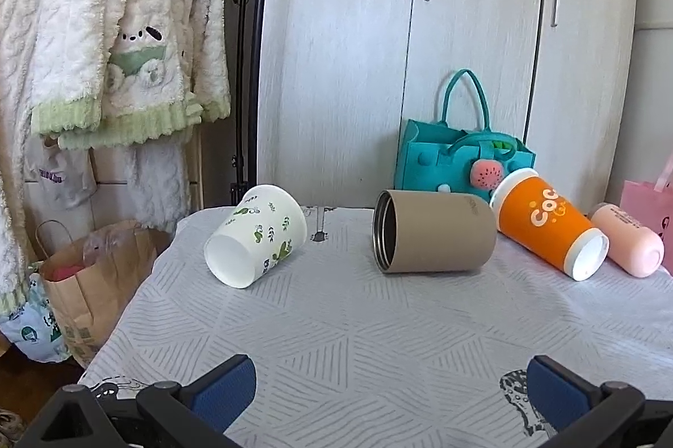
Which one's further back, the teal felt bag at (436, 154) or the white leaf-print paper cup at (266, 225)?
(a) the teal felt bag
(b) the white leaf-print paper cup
a

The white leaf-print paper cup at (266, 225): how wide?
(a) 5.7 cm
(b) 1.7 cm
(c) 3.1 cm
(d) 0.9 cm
a

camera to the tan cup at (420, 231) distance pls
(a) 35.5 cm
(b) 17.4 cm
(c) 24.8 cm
a

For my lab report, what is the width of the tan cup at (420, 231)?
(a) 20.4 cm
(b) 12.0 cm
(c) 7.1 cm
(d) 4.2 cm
c

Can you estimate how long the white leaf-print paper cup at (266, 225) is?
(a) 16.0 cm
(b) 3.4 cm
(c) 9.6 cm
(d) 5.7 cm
c

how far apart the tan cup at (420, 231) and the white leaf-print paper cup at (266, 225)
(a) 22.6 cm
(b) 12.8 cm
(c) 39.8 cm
b

